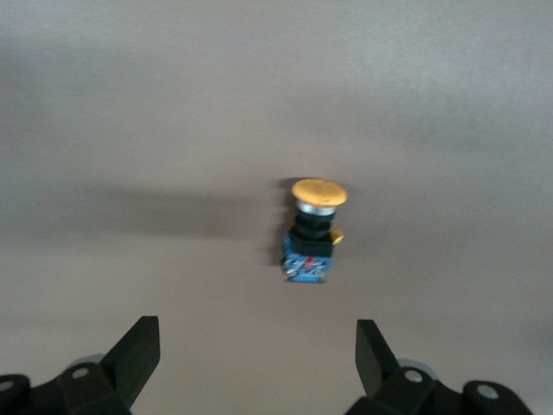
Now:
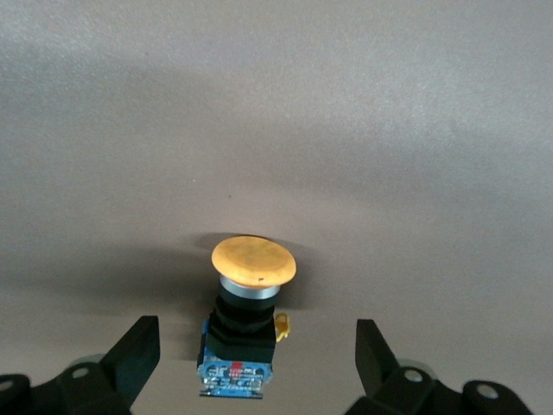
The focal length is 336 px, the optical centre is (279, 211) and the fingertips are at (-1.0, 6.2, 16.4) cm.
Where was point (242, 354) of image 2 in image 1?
[313, 252]
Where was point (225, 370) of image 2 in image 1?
[302, 263]
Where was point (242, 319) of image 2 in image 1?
[312, 229]
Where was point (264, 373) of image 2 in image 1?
[327, 265]
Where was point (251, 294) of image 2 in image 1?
[318, 212]
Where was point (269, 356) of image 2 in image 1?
[329, 253]
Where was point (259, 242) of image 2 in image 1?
[321, 182]
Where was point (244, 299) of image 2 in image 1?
[313, 216]
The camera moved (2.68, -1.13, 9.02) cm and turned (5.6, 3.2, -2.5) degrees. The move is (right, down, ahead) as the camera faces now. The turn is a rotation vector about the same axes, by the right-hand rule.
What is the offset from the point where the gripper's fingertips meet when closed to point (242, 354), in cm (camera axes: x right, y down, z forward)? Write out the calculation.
In image 1: (313, 252)
Lens distortion: small
Corrected for the turn = (313, 252) rotated by (-5.6, -3.2, 2.5) degrees = (292, 287)
Disparity in y = 287 - 354 = -67 px
Pixels from centre = 287 - 211 = 76 px
Depth = (focal length * move down - pixels from centre * move ahead) / disparity = (336 * (-1.13) - 76 * 9.02) / (-67) = (-379.68 - 685.52) / (-67) = -1065.2 / (-67) = 15.9 cm
Right of the camera = (x - centre x) * depth / focal length = (242 - 279) * 15.9 / 336 = -1.8 cm
Down from the camera = (y - centre y) * depth / focal length = (354 - 211) * 15.9 / 336 = 6.8 cm
From the fingertips = (right, down, depth) - fingertips = (-1.8, 6.8, 15.9) - (-1.0, 6.2, 16.4) = (-0.8, 0.6, -0.5) cm
Between the fingers? yes
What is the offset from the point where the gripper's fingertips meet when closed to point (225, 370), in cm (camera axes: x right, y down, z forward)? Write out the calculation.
In image 1: (302, 263)
Lens distortion: small
Corrected for the turn = (302, 263) rotated by (-5.6, -3.2, 2.5) degrees = (280, 298)
Disparity in y = 298 - 370 = -72 px
Pixels from centre = 298 - 211 = 87 px
Depth = (focal length * move down - pixels from centre * move ahead) / disparity = (336 * (-1.13) - 87 * 9.02) / (-72) = (-379.68 - 784.74) / (-72) = -1164.42 / (-72) = 16.2 cm
Right of the camera = (x - centre x) * depth / focal length = (225 - 279) * 16.2 / 336 = -2.6 cm
Down from the camera = (y - centre y) * depth / focal length = (370 - 211) * 16.2 / 336 = 7.7 cm
From the fingertips = (right, down, depth) - fingertips = (-2.6, 7.7, 16.2) - (-1.0, 6.2, 16.4) = (-1.6, 1.5, -0.2) cm
Between the fingers? maybe
